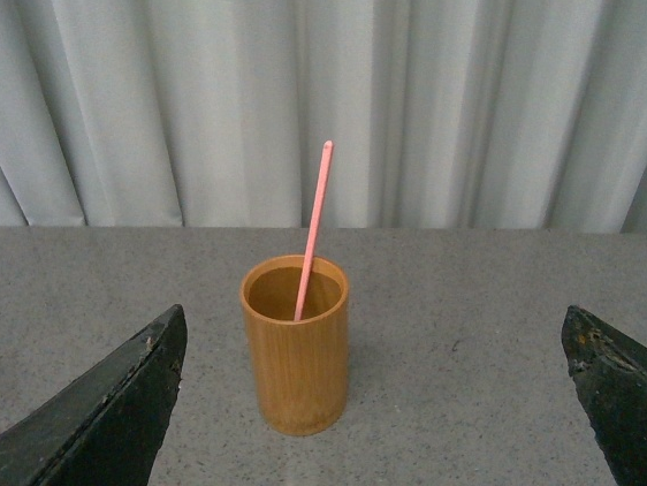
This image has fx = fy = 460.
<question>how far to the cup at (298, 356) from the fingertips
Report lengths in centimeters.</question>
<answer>24.4 cm</answer>
